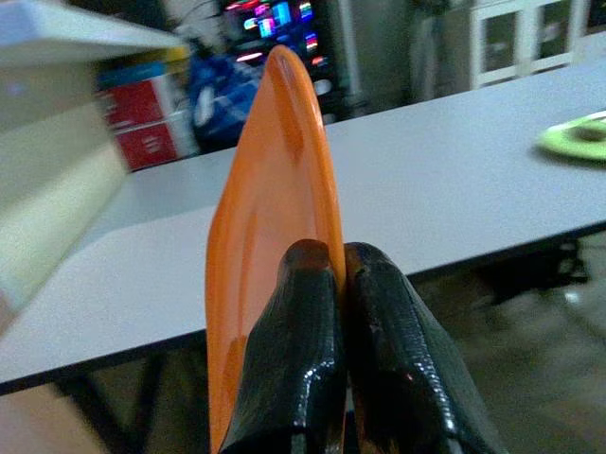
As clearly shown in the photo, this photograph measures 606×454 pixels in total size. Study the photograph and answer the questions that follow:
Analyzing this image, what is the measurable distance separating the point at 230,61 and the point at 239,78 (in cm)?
5.2

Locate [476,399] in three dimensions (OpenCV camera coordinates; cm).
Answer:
(2.7, 2.7, 5.9)

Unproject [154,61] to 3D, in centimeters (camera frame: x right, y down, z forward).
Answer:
(-38.3, -42.4, 100.0)

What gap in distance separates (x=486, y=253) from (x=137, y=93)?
2.826 ft

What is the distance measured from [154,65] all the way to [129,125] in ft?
0.526

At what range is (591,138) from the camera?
542 millimetres

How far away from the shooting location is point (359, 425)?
66 millimetres

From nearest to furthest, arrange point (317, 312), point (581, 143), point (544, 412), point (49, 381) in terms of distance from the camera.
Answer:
1. point (317, 312)
2. point (49, 381)
3. point (581, 143)
4. point (544, 412)

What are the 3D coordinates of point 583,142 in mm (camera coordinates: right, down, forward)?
(397, -114, 536)

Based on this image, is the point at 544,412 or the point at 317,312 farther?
the point at 544,412

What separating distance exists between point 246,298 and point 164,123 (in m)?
0.865

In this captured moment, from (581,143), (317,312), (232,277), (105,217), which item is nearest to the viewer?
(317,312)

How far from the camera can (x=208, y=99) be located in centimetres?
100.9

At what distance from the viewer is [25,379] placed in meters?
0.350

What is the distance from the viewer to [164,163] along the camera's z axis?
3.277 feet

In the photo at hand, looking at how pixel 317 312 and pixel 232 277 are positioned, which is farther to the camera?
pixel 232 277

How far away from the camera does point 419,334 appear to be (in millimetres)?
62

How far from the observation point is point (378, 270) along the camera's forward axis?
0.076 m

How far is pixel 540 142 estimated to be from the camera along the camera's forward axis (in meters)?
0.599

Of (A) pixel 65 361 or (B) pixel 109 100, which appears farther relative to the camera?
(B) pixel 109 100

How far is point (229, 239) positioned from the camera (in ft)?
0.780

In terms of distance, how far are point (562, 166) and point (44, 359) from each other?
0.651m

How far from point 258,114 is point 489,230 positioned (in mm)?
338
